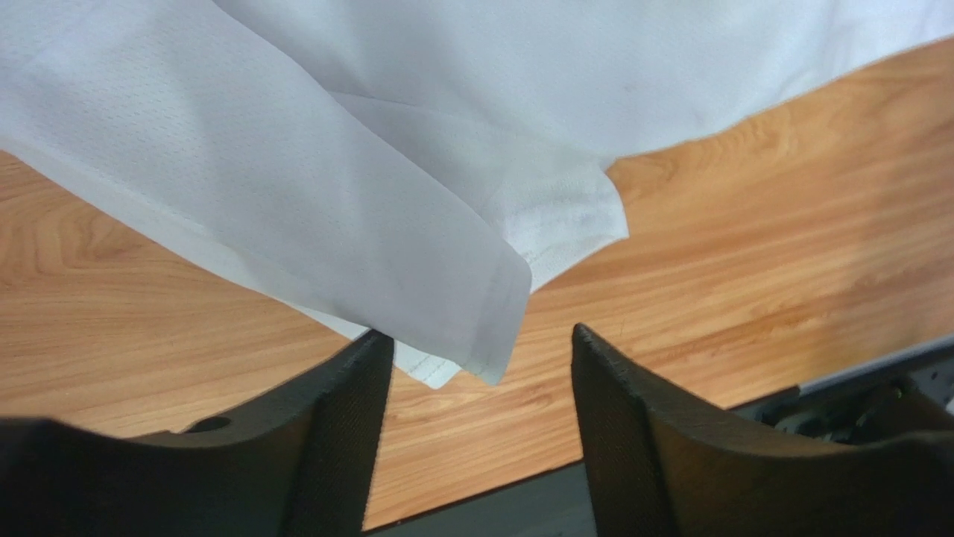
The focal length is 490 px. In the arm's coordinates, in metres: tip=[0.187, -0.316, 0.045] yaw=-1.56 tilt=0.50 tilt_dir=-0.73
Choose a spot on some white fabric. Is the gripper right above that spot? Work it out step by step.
White fabric: at (355, 148)
Where the gripper would land: (447, 277)
Gap right in the image ≈ -0.028 m
Gap up in the image ≈ 0.054 m
Image right, in the arm's axes = (cos(yaw), sin(yaw)) = (cos(-1.56), sin(-1.56)) = (0.011, -1.000)
Image up, in the arm's axes = (-sin(yaw), cos(yaw)) = (1.000, 0.011)
Move = gap right * image right + gap up * image up = -0.028 * (0.011, -1.000) + 0.054 * (1.000, 0.011) = (0.054, 0.029) m
Target = tip + move = (0.187, -0.316) + (0.054, 0.029) = (0.241, -0.287) m
Length of the move = sqrt(0.054^2 + 0.029^2) = 0.061 m
Lined up (within 0.02 m)? 0.061 >= 0.02, so no
